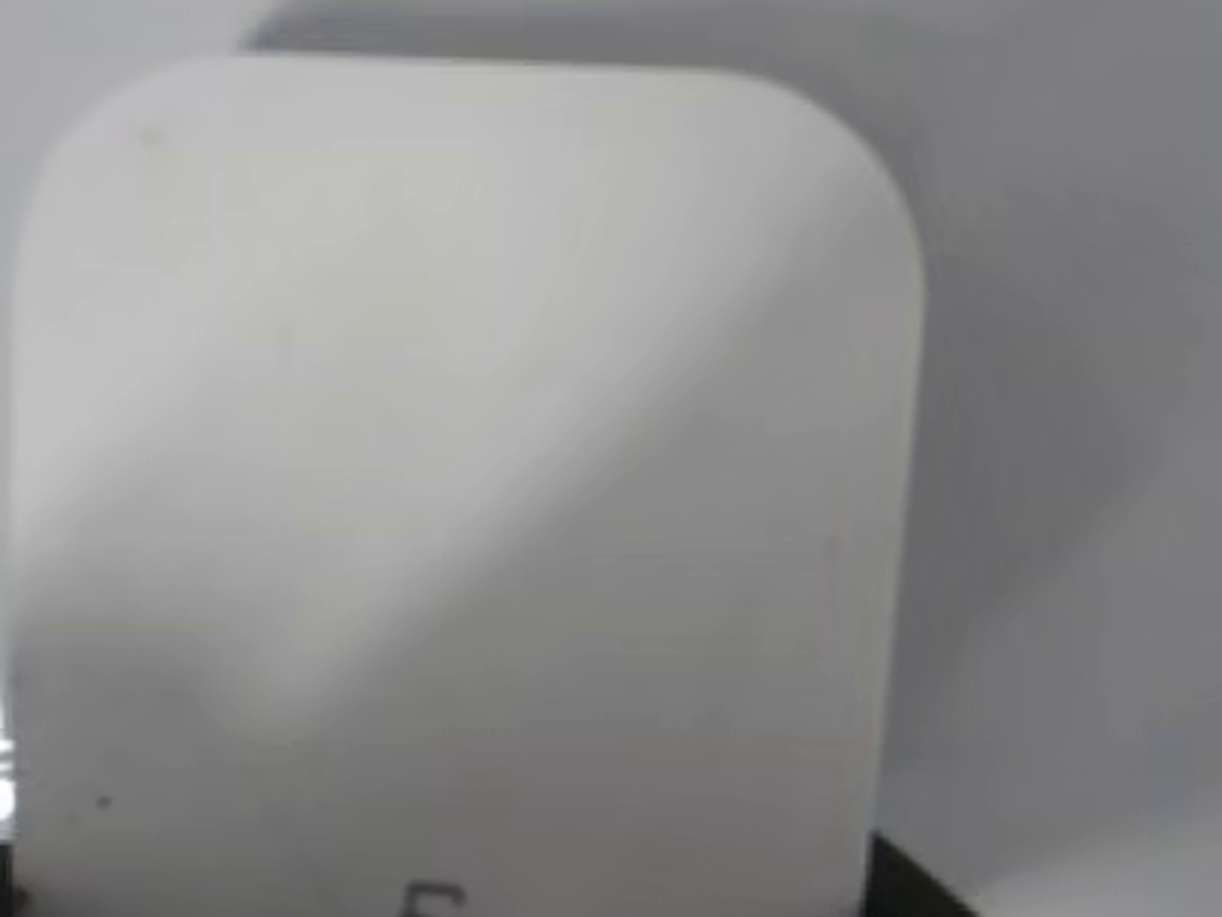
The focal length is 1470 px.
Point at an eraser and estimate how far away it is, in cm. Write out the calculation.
Location: (462, 648)
Edges: (10, 723), (878, 742)
Size in the image = sqrt((878 - 10)**2 + (742 - 723)**2) = 868 px
Physical size ~ 5.9 cm
Distance = focal length * physical size / size in the image = 1470 * 5.9 / 868 = 10.0 cm
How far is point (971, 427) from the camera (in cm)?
13.3
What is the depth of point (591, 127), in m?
0.094
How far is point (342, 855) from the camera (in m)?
0.101
